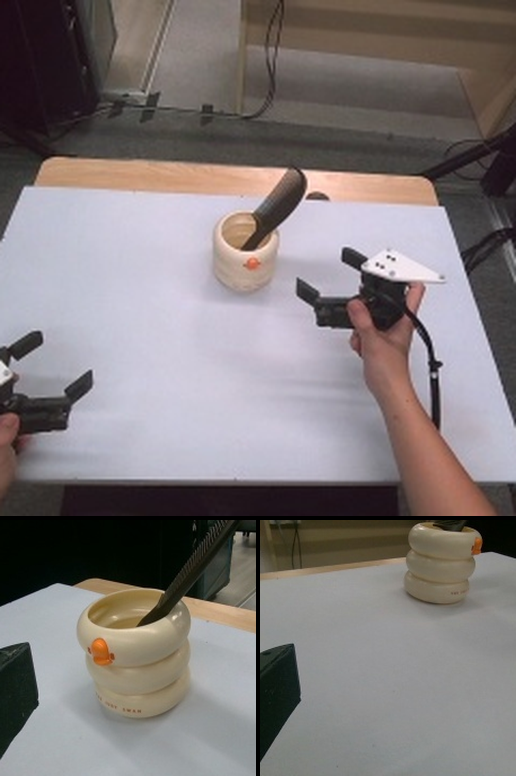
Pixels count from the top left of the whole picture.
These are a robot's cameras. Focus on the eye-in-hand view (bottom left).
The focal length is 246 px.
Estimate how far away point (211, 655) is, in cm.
30.8
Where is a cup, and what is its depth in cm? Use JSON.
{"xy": [135, 655], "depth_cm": 19.1}
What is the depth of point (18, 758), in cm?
22.1
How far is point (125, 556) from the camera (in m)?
1.421
